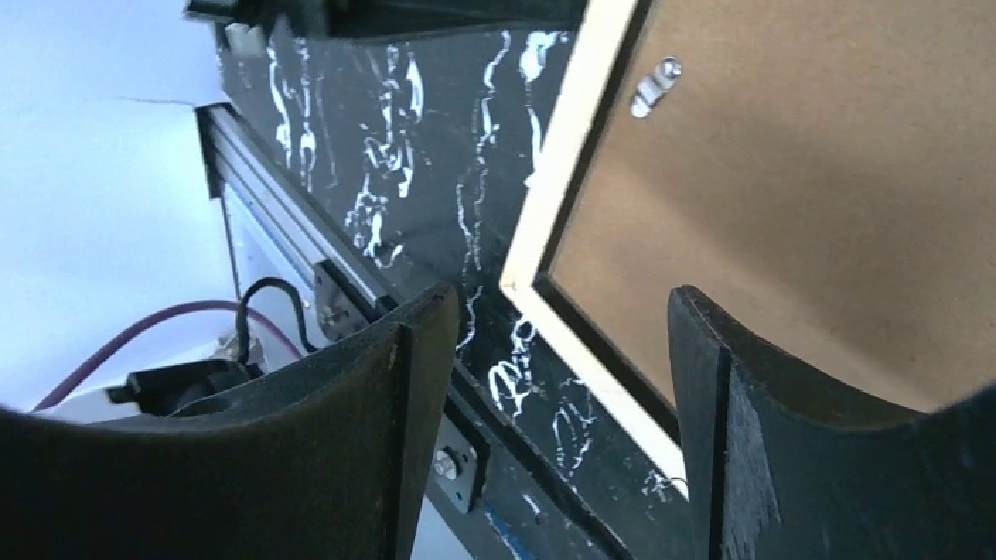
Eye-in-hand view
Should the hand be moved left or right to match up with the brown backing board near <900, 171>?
The answer is right.
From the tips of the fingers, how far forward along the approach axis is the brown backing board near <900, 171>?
About 0.6 inches.
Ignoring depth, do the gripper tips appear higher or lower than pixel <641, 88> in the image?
In the image, the gripper tips appear lower than pixel <641, 88>.
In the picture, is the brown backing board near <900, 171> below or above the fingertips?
In the picture, the brown backing board near <900, 171> is above the fingertips.
